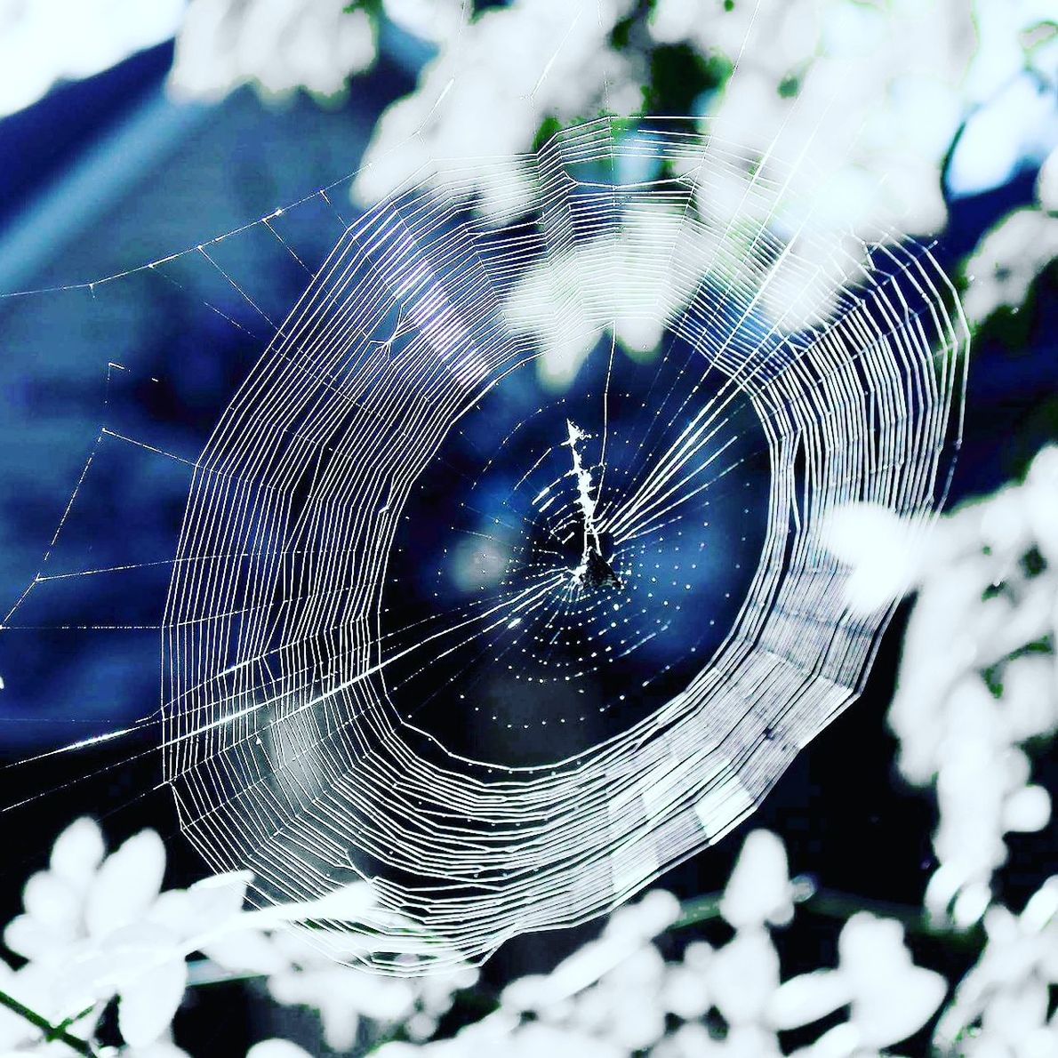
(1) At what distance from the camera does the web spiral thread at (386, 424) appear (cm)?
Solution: About 20.8 centimeters.
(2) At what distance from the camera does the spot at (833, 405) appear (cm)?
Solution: About 22.0 centimeters.
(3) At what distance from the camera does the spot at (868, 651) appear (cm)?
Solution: About 23.8 centimeters.
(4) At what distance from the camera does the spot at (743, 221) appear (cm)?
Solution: About 20.8 centimeters.
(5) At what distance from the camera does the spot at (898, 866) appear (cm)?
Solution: About 25.7 centimeters.
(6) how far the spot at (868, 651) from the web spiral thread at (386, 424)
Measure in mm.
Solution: Around 131 millimeters, point to point.
